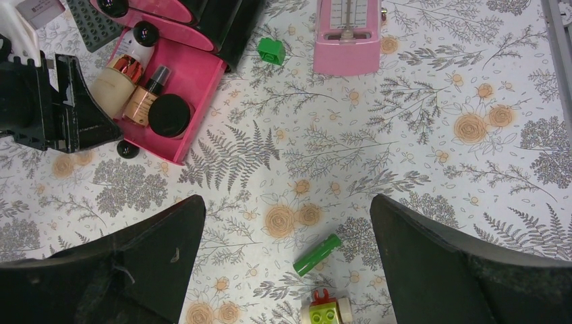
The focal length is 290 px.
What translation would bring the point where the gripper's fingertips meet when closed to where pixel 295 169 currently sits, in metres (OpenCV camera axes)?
(0.011, -0.012, 0.259)

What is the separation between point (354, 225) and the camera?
385 millimetres

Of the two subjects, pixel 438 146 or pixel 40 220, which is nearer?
pixel 438 146

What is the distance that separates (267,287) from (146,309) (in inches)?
12.75

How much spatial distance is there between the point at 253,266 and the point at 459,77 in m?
0.379

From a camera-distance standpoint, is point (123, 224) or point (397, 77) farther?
point (123, 224)

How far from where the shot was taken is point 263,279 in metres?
0.393

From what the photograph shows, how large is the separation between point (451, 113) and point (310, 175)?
20.5cm

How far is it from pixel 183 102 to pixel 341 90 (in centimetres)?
22.3

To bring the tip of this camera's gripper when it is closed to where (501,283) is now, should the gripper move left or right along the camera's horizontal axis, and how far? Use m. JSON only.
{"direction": "right", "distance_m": 0.043}

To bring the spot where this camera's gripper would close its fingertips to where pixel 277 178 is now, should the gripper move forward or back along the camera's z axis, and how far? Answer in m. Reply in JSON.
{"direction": "forward", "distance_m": 0.261}

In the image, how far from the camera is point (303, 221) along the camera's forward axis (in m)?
0.396

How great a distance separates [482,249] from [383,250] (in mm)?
56

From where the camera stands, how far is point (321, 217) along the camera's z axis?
39.3cm

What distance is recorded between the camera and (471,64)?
0.392 metres

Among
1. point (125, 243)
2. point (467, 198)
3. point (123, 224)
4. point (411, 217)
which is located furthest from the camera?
point (123, 224)

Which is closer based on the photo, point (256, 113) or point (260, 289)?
point (260, 289)

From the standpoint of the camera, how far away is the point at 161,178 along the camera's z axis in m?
0.438

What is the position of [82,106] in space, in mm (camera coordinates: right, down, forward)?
(-228, -64, 319)

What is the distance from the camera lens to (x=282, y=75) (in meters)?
0.432

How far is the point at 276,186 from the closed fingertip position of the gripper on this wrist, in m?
0.260

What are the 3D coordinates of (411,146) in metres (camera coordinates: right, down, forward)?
(0.164, -0.025, 0.388)

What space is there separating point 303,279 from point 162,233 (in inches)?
12.53

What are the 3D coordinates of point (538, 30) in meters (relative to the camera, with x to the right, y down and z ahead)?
(0.333, -0.180, 0.385)

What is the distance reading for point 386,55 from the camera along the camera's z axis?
0.412m

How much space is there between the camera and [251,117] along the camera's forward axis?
43.0cm

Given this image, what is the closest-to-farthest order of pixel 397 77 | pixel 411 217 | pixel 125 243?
pixel 125 243 < pixel 411 217 < pixel 397 77
